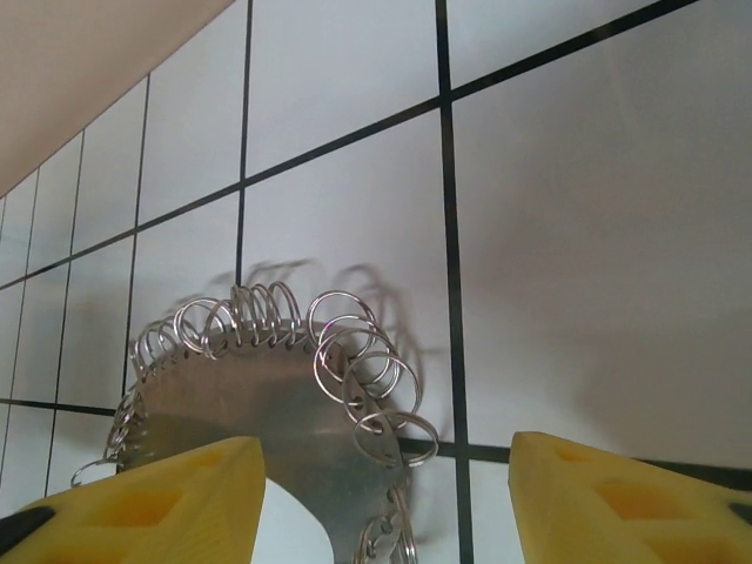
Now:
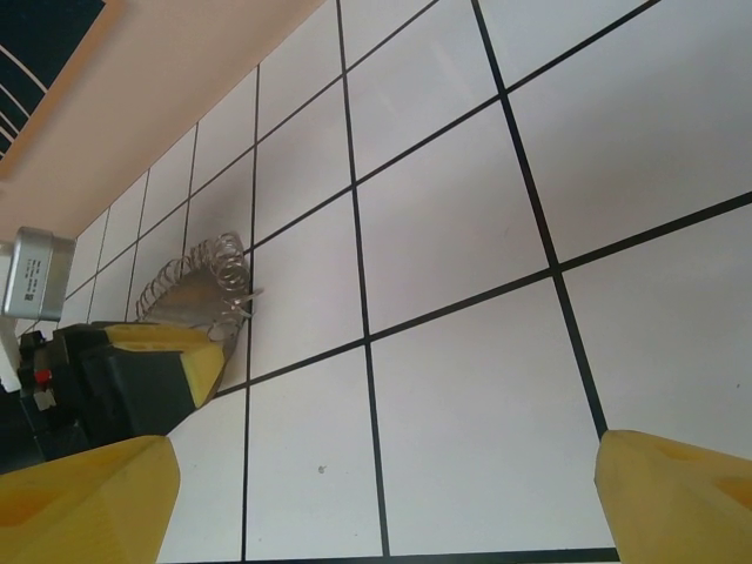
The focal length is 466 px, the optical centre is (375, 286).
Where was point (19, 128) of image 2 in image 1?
out of view
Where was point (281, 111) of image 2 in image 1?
[293, 129]
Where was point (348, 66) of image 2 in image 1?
[457, 80]
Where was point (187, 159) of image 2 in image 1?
[133, 144]
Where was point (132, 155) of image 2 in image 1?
[56, 101]
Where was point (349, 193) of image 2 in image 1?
[448, 463]
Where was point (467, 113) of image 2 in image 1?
out of view
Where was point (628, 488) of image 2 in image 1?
on the gripper
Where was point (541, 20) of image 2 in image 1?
out of view
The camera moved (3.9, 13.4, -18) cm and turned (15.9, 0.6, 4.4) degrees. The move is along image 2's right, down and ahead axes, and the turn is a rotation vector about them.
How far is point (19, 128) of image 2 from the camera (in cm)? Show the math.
In image 1: out of view, so can't triangulate
Depth ≈ 50.2 cm
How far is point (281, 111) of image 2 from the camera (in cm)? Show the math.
In image 1: (293, 129)
Lens distortion: small
With the camera's turn undone = (293, 129) rotated by (-15.9, -0.6, -4.4) degrees = (286, 270)
Disparity in y = 270 − 111 = 159 px
Pixels from centre = 270 − 286 = -16 px
Depth = (focal length × move down − pixels from centre × move ahead) / disparity = (466 × 13.4 − (-16) × (-18)) / 159 = (6244.4 − 288) / 159 = 5956.4 / 159 = 37.5 cm
